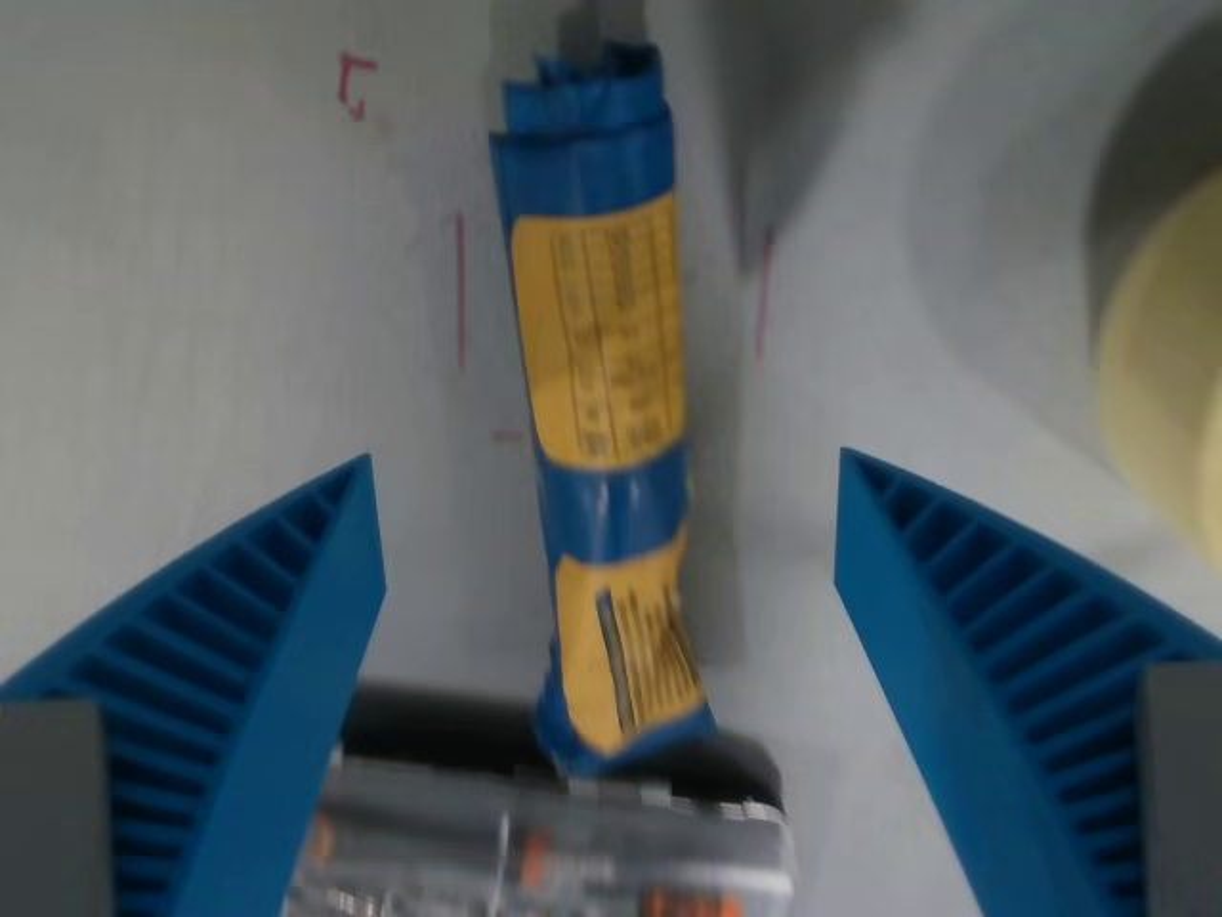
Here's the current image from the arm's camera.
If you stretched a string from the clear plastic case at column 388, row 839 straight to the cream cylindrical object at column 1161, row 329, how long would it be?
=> 207 millimetres
